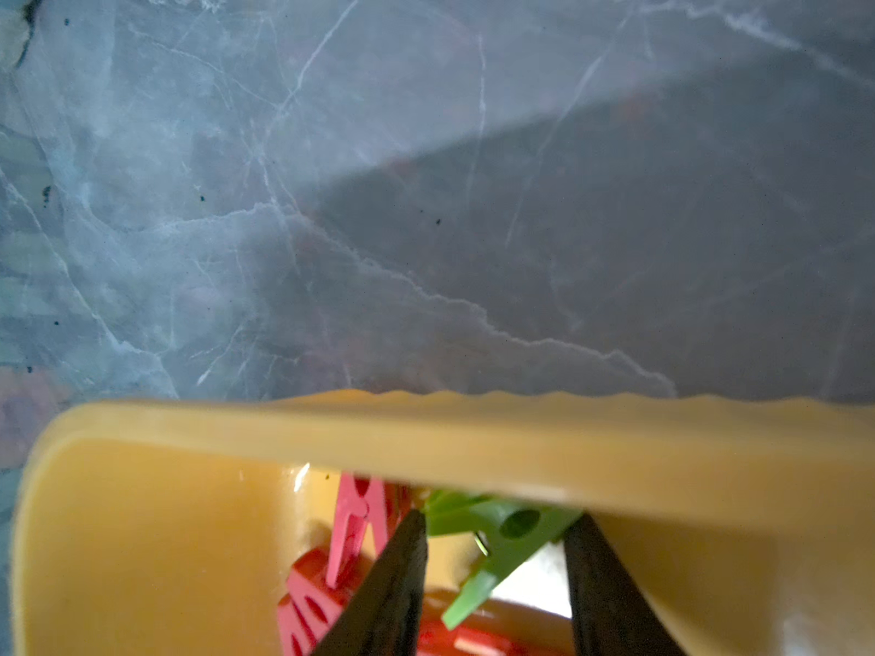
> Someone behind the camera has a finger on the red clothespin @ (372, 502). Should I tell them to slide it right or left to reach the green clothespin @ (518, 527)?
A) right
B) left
A) right
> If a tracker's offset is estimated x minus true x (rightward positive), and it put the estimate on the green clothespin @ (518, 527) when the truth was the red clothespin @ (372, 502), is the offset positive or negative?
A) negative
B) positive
B) positive
